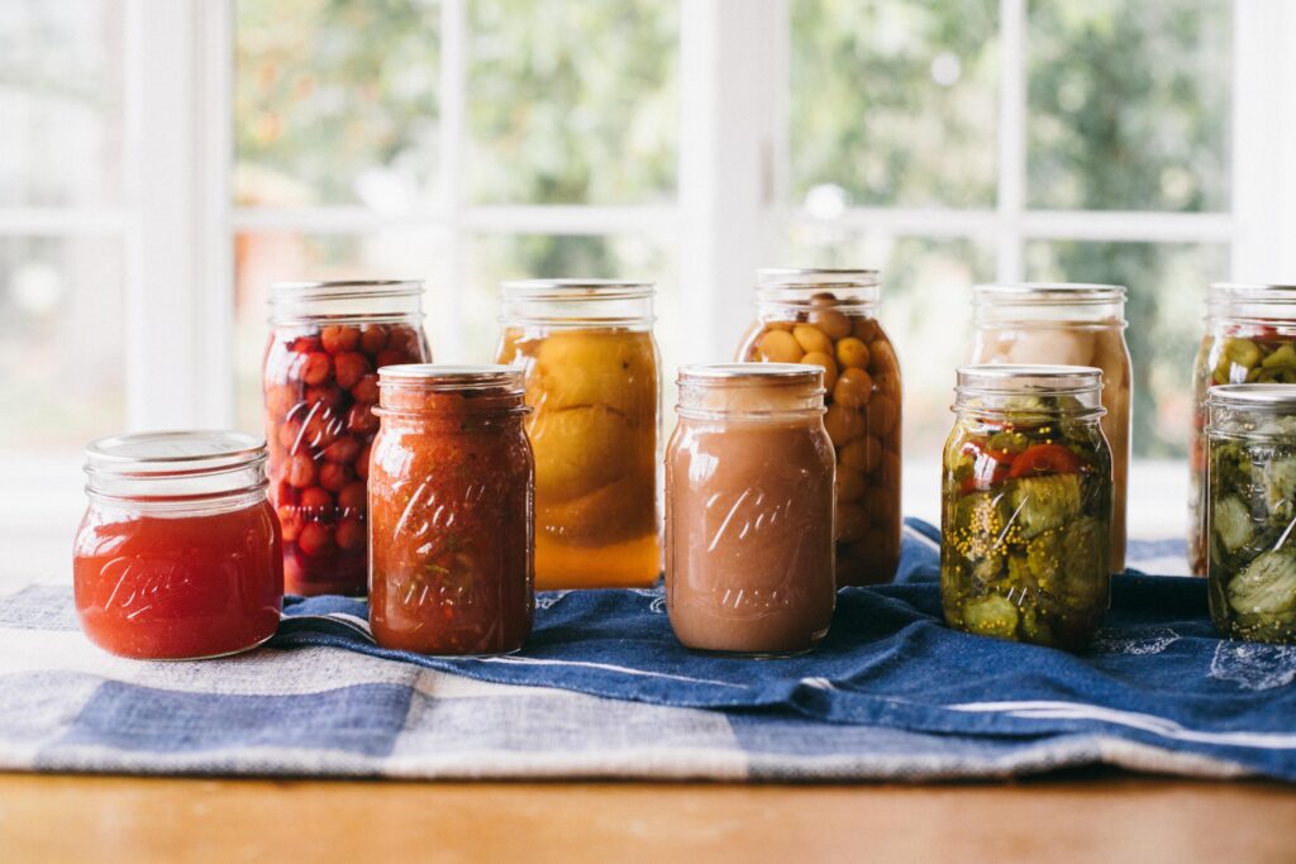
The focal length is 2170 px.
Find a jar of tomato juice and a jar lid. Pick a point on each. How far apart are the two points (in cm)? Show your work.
Jar of tomato juice: at (179, 545), depth ≈ 103.8 cm
Jar lid: at (175, 464), depth ≈ 103.7 cm
Difference in the image plane ≈ 3.9 cm
Depth difference = 103.8 - 103.7 = 0.1 cm
Straight-line distance = sqrt(difference in the image plane^2 + depth difference^2) = sqrt(3.9^2 + 0.1^2) = 3.9 cm
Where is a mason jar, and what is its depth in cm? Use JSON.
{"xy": [849, 399], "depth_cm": 114.8}
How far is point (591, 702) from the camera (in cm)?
98.9
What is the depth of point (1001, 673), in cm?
100.2
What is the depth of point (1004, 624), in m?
1.057
